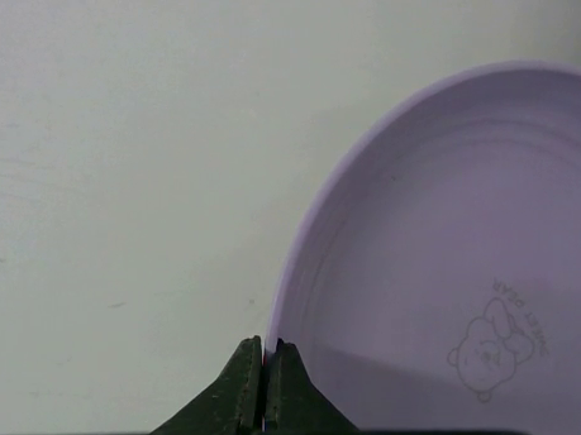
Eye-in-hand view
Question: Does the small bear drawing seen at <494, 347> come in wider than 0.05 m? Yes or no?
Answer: No

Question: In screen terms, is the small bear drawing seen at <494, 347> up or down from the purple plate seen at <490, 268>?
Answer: down

